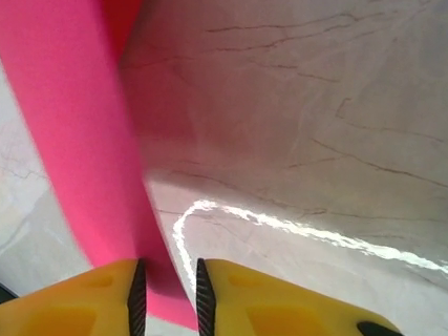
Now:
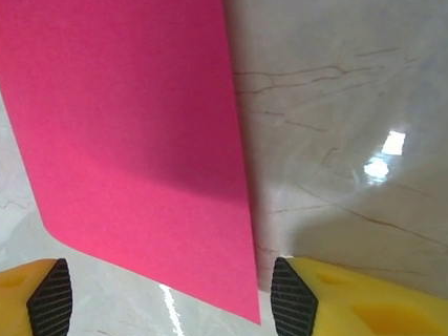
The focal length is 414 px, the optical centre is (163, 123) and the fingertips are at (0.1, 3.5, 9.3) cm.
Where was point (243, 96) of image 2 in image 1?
[255, 50]
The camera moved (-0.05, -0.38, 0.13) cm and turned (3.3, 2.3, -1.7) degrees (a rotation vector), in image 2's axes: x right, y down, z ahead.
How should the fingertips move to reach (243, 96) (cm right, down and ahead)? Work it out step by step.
Same point in image 1: (255, 50)
Lens distortion: small
Without the rotation = (255, 50) rotated by (-3.3, -2.3, 1.7) degrees = (239, 77)
Parallax in y = 77 - 96 = -19 px
Pixels from centre = 77 - 123 = -46 px
Depth = (focal length * move down - pixels from centre * move ahead) / parallax = (414 * (-0.38) - (-46) * 0.13) / (-19) = (-157.32 - (-5.98)) / (-19) = -151.34 / (-19) = 8.0 cm
Right of the camera = (x - centre x) * depth / focal length = (243 - 163) * 8.0 / 414 = 1.5 cm
Down from the camera = (y - centre y) * depth / focal length = (96 - 123) * 8.0 / 414 = -0.5 cm
From the fingertips = (right, down, depth) - fingertips = (1.5, -0.5, 8.0) - (0.1, 3.5, 9.3) = (1.4, -4.0, -1.3) cm
Between the fingers? no
